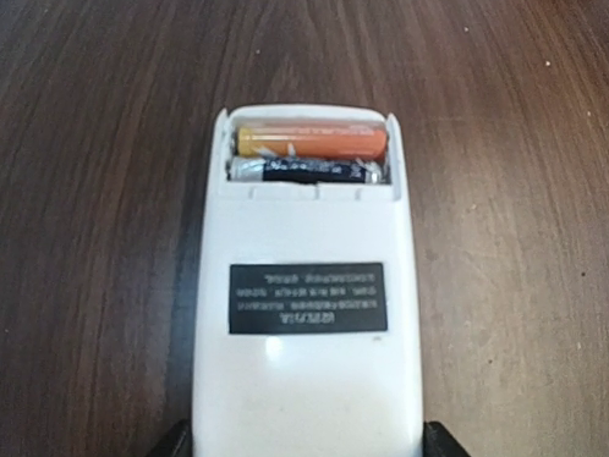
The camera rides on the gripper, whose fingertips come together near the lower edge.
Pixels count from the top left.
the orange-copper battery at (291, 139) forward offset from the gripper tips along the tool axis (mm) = 49
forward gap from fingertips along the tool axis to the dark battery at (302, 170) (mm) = 43
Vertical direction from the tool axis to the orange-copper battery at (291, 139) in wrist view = up
